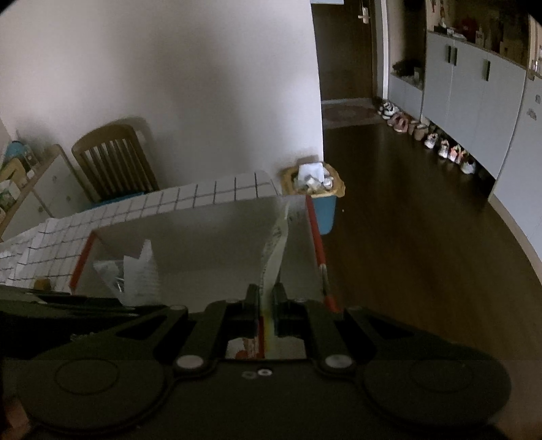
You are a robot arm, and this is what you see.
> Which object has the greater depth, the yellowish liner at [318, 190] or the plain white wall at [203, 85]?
The yellowish liner.
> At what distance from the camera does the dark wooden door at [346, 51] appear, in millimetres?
2018 mm.
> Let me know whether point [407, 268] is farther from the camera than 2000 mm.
No.
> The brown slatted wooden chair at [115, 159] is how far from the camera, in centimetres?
102 cm.
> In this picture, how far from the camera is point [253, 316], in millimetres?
95 mm.
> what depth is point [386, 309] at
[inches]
38 in.
